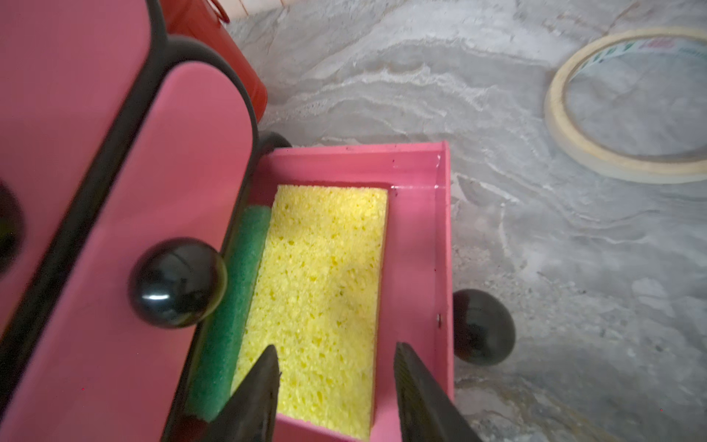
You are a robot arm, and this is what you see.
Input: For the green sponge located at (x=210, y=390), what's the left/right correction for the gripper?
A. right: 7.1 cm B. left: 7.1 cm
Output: B.
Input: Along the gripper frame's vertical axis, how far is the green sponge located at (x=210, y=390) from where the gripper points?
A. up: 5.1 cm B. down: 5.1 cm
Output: B.
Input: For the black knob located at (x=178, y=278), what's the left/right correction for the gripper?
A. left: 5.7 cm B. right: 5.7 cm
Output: A.
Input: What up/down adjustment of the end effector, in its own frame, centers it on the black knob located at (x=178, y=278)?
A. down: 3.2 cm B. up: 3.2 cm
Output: B.
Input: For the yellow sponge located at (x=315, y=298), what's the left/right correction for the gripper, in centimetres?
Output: Left: 1.5 cm
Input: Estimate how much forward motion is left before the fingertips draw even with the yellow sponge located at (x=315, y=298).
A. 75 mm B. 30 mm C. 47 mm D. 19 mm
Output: C.
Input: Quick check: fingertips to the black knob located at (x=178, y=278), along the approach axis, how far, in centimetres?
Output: 0.5 cm
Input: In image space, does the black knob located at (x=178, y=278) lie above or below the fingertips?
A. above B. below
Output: A.
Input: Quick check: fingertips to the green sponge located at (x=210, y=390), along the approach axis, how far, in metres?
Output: 0.018 m
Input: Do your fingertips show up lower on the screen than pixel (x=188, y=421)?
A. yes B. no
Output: B.
